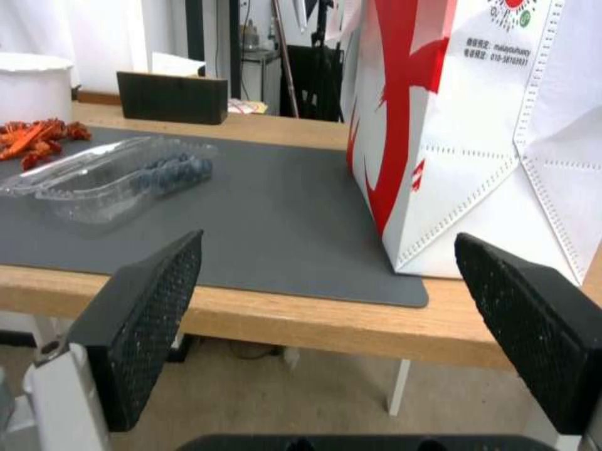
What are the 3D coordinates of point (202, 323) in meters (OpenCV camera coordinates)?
(-0.080, 0.057, 0.243)

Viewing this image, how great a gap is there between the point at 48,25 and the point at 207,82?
49.4 cm

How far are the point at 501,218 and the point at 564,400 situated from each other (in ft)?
0.770

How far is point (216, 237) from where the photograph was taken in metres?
0.325

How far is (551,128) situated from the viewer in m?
0.250

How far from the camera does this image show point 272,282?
27.1 cm

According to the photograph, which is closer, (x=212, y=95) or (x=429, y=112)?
(x=429, y=112)

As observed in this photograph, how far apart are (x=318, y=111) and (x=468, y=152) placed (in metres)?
2.072

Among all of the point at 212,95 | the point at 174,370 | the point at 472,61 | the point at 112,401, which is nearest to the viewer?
the point at 112,401

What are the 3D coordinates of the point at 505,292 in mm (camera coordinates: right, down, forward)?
(62, 15, 92)

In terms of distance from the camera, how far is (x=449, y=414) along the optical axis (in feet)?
3.647

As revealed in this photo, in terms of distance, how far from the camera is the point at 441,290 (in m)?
0.276

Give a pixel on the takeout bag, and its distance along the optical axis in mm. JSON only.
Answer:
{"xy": [490, 138], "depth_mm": 249}

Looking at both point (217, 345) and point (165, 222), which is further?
point (217, 345)

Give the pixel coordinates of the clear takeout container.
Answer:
(113, 175)

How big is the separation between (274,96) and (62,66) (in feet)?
6.338

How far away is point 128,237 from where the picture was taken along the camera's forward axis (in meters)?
0.311

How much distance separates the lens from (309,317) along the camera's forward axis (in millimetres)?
240

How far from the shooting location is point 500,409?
1151 millimetres
